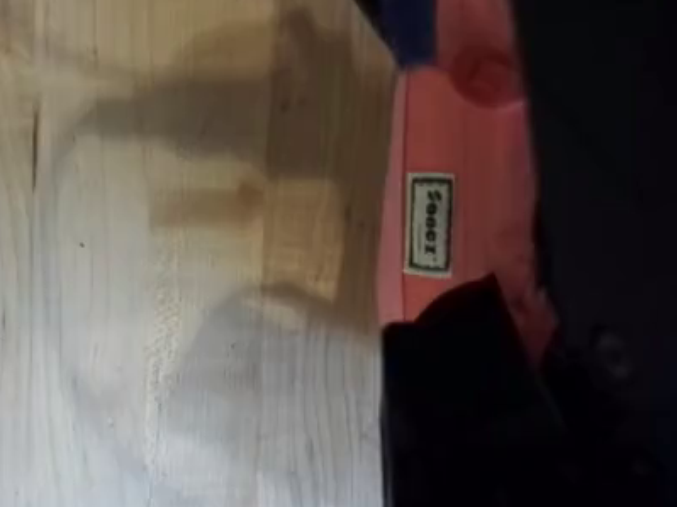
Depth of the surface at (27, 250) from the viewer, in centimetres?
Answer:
25.7 cm
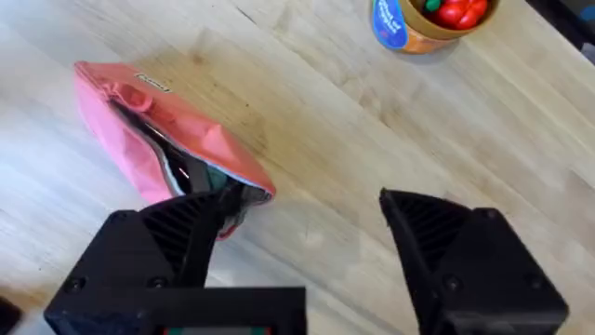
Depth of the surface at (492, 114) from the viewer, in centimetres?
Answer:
51.2 cm
